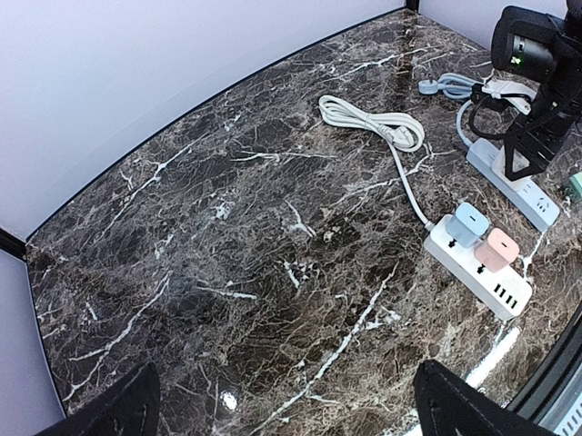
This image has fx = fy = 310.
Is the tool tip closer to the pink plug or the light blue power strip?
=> the pink plug
